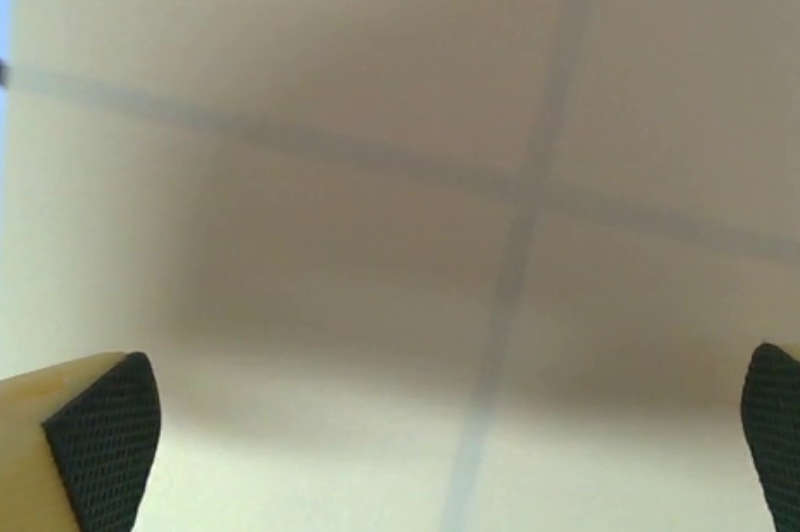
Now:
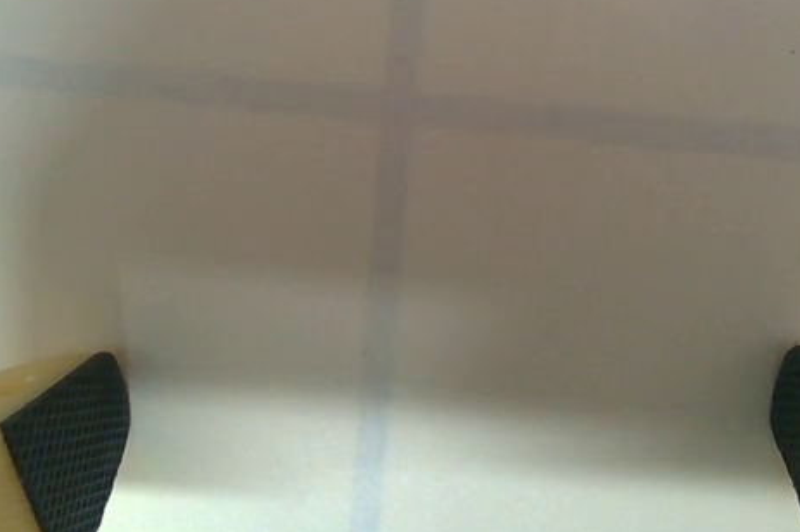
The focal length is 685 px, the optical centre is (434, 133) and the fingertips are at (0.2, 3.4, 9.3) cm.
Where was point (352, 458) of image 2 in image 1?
[458, 434]
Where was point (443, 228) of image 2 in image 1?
[554, 283]
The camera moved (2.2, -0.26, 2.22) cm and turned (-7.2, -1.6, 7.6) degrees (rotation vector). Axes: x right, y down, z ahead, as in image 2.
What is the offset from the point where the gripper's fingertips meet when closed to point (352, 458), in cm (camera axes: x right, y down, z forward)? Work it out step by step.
Match in image 1: (458, 434)
Lens distortion: small
With the camera's turn undone = (458, 434) rotated by (7.2, 1.6, -7.6) degrees = (508, 330)
Shift in x = 508 - 352 = 156 px
Pixels from centre = 508 - 434 = 74 px
Depth = (focal length * move right - pixels from centre * move ahead) / shift = (685 * 2.2 - 74 * 2.22) / 156 = (1507 - 164.28) / 156 = 1342.72 / 156 = 8.6 cm
Right of the camera = (x - centre x) * depth / focal length = (352 - 434) * 8.6 / 685 = -1.0 cm
Down from the camera = (y - centre y) * depth / focal length = (458 - 133) * 8.6 / 685 = 4.1 cm
Offset = (right, down, depth) - fingertips = (-1.0, 4.1, 8.6) - (0.2, 3.4, 9.3) = (-1.2, 0.7, -0.7) cm
Between the fingers? yes
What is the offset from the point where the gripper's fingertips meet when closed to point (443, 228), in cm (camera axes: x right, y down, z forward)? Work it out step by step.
Match in image 1: (554, 283)
Lens distortion: small
With the camera's turn undone = (554, 283) rotated by (7.2, 1.6, -7.6) degrees = (584, 177)
Shift in x = 584 - 443 = 141 px
Pixels from centre = 584 - 434 = 150 px
Depth = (focal length * move right - pixels from centre * move ahead) / shift = (685 * 2.2 - 150 * 2.22) / 141 = (1507 - 333) / 141 = 1174 / 141 = 8.3 cm
Right of the camera = (x - centre x) * depth / focal length = (443 - 434) * 8.3 / 685 = 0.1 cm
Down from the camera = (y - centre y) * depth / focal length = (228 - 133) * 8.3 / 685 = 1.2 cm
Offset = (right, down, depth) - fingertips = (0.1, 1.2, 8.3) - (0.2, 3.4, 9.3) = (-0.1, -2.2, -1.0) cm
Between the fingers? no
